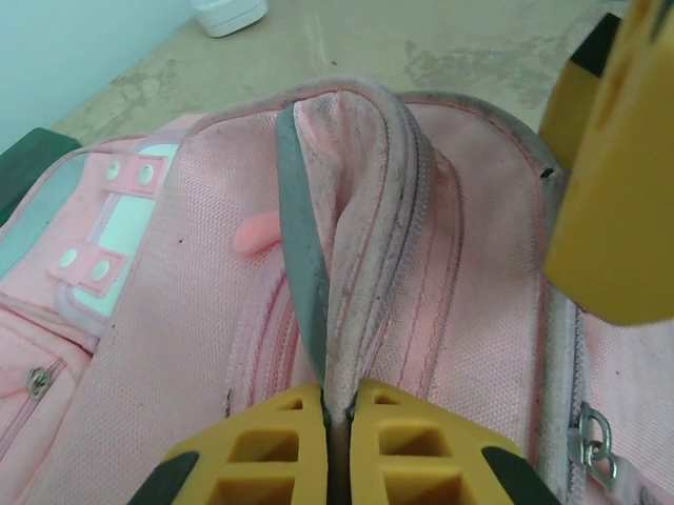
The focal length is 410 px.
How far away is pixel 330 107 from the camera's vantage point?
116mm

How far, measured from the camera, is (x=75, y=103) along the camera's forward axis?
523 mm

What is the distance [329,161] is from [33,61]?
533 mm

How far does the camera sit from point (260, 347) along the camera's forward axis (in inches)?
5.35

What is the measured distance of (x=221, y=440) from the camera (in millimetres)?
67

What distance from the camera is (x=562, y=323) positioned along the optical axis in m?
0.092

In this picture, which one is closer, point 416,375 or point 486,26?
point 416,375

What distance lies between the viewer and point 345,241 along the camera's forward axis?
9.1 centimetres

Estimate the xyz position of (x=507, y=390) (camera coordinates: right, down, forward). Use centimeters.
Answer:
(3.8, 3.1, 9.0)

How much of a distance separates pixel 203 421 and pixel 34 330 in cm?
15.4

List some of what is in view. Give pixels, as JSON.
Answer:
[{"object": "bag", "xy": [348, 210]}]

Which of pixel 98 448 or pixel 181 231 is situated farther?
pixel 181 231

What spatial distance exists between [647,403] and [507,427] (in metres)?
0.043

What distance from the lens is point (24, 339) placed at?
226 millimetres

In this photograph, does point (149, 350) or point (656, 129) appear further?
point (149, 350)

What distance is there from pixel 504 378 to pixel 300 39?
19.93 inches

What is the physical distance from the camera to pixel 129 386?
151 millimetres

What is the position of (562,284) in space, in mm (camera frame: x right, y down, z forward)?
(36, 5, 63)
